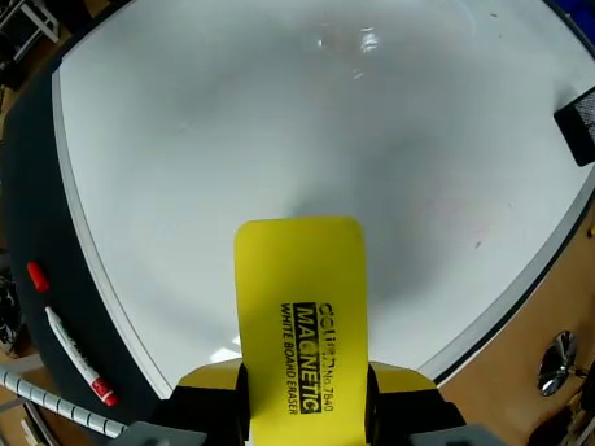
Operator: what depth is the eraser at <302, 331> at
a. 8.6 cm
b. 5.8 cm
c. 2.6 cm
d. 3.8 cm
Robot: a. 8.6 cm
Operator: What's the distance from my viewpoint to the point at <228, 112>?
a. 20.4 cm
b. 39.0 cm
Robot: a. 20.4 cm
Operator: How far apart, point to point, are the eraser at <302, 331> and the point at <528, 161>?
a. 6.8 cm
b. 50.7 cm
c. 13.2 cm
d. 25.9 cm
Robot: d. 25.9 cm
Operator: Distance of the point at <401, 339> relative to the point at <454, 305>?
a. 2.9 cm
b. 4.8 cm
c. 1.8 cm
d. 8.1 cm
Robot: b. 4.8 cm
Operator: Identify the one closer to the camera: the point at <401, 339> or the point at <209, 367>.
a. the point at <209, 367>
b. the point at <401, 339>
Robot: a. the point at <209, 367>
